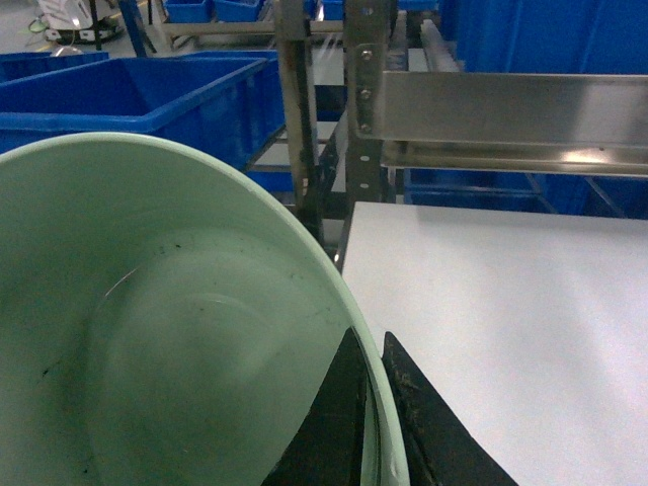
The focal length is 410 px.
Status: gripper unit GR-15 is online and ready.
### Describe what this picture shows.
A pale green bowl is close to the camera beside dark gripper fingers, with a white surface, metal framing and blue bins behind it.

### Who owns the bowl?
Can't tell from the photo

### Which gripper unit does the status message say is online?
GR-15

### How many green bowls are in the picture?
One

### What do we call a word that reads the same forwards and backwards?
It is called a palindrome.

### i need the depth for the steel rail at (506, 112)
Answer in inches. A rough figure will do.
16

